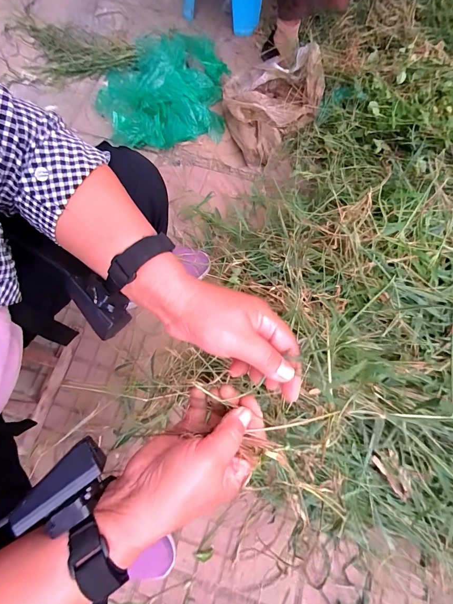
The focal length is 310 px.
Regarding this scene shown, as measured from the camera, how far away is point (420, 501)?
0.631 m

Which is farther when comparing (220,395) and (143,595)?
(143,595)

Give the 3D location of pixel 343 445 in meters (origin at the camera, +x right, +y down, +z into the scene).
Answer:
(0.222, 0.264, 0.651)

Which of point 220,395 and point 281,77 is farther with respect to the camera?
point 281,77

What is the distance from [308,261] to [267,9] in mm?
1168

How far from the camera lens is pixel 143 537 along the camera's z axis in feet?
0.857

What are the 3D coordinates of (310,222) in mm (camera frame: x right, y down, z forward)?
(179, -179, 665)

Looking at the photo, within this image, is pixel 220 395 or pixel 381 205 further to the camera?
pixel 381 205

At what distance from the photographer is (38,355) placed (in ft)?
2.311

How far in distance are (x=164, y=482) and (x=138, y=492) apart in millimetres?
25

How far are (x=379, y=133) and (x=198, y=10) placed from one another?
0.947 metres

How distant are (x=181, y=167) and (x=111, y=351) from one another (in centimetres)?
55.6

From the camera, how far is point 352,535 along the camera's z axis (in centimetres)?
71.0

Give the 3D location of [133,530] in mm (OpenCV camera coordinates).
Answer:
(-73, 169, 263)

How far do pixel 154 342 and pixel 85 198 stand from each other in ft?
1.672

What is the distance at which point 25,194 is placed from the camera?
27.9cm

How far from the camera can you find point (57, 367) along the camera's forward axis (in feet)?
2.429

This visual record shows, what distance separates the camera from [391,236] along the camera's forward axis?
605mm

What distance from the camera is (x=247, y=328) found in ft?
0.907

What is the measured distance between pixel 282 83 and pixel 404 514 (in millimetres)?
1103

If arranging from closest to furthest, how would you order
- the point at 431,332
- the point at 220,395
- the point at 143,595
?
the point at 220,395
the point at 431,332
the point at 143,595

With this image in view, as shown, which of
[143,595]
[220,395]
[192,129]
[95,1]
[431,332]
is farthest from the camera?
[95,1]

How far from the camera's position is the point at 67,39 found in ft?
3.075
